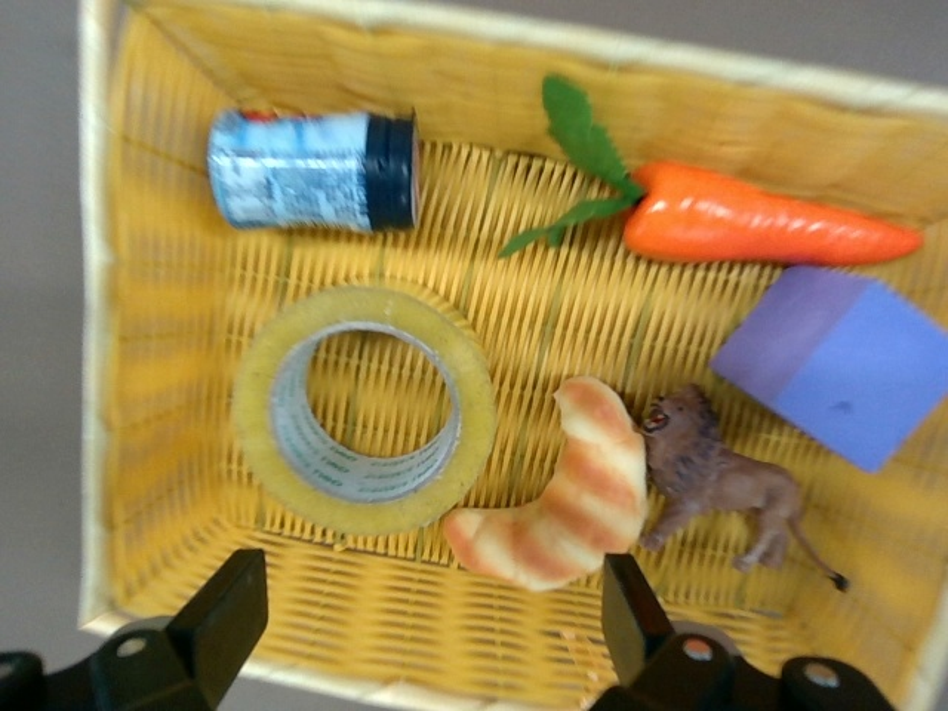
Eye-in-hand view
[request] In the camera image, does the carrot fail to be on the gripper's left?
A) no
B) yes
[reply] B)
[request] Would shifting the gripper slightly rightward, as seen by the camera, bring it nearer to the tape?
A) no
B) yes
[reply] A)
[request] A person stands opposite the camera, facing it. Is 'reach right from the purple block located at (x=837, y=363)' the right advice for getting the tape?
A) no
B) yes
[reply] B)
[request] Imagine showing someone this image flipped left-to-right; which object would they see farther right, the croissant toy or the dark labelled jar?
A) the dark labelled jar
B) the croissant toy
[reply] A)
[request] After releasing the purple block located at (x=837, y=363), which way in the camera image should the wrist move to get to the croissant toy, left or right?
A) left
B) right
[reply] A)
[request] Sorting the dark labelled jar and the carrot by pixel x in descending order, which comes first, the dark labelled jar or the carrot?
A) the dark labelled jar
B) the carrot
[reply] B)
